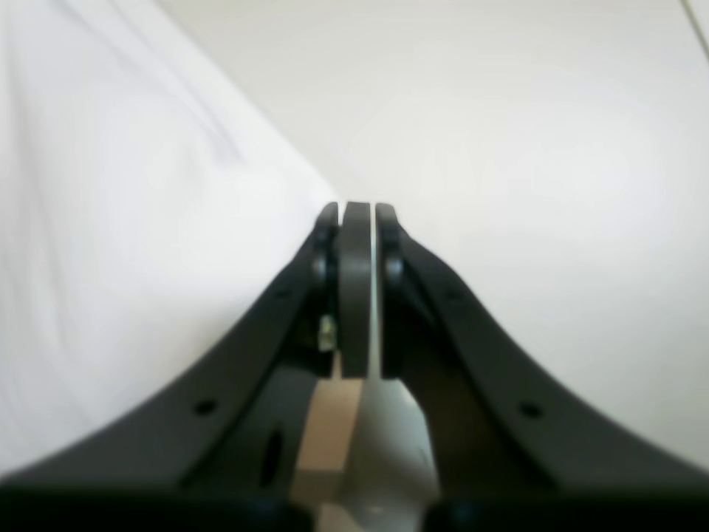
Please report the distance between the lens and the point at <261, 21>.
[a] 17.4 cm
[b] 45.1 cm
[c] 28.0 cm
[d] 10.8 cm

a

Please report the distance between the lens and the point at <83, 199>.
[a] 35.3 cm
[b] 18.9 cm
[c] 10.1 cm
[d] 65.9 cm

b

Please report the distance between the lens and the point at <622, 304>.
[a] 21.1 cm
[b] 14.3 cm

b

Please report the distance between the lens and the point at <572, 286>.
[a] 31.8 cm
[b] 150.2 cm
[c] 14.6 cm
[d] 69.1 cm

c

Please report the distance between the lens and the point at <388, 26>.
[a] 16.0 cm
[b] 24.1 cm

a

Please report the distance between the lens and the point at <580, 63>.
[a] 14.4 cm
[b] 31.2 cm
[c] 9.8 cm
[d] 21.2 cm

a

